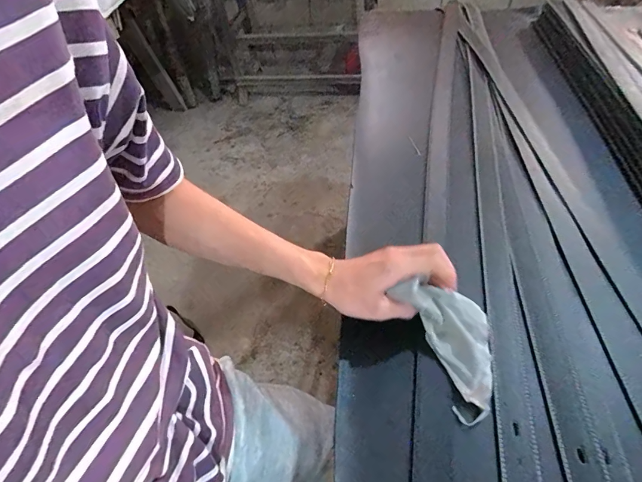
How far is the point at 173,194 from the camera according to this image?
15.62 inches

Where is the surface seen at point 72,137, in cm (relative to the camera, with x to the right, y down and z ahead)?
(-12.9, -5.4, 20.4)

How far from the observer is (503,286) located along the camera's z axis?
43.6 cm

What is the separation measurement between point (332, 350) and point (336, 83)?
203.2 cm

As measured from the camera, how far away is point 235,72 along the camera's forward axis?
263.0 centimetres

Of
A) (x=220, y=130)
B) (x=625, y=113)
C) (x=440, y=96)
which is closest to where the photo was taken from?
(x=625, y=113)

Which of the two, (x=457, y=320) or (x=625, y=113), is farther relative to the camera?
(x=625, y=113)

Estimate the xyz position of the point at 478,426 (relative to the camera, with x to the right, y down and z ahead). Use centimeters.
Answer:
(14.1, 16.7, 33.7)

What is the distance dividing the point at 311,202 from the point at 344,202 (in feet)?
0.591

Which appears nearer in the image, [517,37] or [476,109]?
[476,109]

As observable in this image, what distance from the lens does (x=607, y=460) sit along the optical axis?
31.0 cm

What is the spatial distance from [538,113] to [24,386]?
0.852 metres

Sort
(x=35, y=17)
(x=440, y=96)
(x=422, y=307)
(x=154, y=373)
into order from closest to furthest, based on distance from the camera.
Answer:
(x=35, y=17)
(x=154, y=373)
(x=422, y=307)
(x=440, y=96)

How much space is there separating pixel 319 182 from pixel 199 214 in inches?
60.65

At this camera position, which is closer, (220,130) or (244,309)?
(244,309)

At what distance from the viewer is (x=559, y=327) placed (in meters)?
0.391

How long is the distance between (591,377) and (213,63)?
2.793 meters

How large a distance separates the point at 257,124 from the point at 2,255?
94.81 inches

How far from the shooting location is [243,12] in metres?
2.484

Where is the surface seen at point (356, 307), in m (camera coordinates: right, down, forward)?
(0.036, 0.067, 0.384)

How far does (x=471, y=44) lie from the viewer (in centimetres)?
88.8

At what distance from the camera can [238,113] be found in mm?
2538

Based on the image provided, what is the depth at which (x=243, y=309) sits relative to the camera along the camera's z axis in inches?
53.05
